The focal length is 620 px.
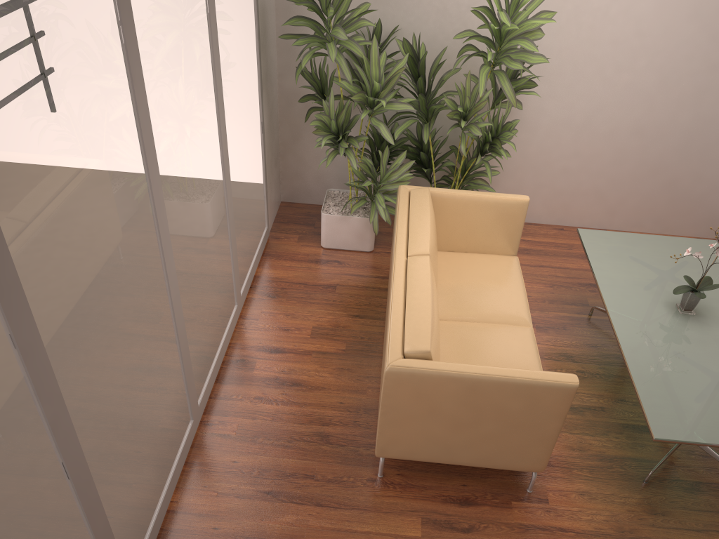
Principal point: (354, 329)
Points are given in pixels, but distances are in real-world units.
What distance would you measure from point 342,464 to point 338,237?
6.91ft

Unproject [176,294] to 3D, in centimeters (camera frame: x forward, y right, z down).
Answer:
(287, -82, -16)

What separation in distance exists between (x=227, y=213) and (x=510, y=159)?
8.37 ft

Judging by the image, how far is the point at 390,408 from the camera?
9.53ft

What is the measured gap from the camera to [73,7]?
5.79 feet

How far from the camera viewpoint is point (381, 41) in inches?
179

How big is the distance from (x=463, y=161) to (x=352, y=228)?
97 centimetres

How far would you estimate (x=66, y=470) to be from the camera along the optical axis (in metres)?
1.98

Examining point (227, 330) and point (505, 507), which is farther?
point (227, 330)

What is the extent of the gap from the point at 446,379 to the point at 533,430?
524mm

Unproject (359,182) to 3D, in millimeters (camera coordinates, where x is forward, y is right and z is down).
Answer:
(4495, 31, -1071)

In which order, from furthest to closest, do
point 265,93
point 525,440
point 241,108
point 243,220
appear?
point 265,93, point 243,220, point 241,108, point 525,440

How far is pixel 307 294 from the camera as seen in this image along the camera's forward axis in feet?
14.6

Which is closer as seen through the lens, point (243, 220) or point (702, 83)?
point (243, 220)

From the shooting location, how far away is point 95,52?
1919 millimetres

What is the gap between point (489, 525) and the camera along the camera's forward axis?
307 cm

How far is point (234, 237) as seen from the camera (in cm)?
385

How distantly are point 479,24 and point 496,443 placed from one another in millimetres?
3094

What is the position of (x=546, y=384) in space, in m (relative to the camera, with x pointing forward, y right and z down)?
(2.73, 0.84, 0.24)

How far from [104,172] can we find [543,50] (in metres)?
3.63

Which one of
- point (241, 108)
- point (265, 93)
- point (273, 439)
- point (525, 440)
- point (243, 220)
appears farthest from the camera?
point (265, 93)

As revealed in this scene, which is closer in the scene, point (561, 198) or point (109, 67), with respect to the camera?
point (109, 67)

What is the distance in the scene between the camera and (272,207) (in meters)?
5.08
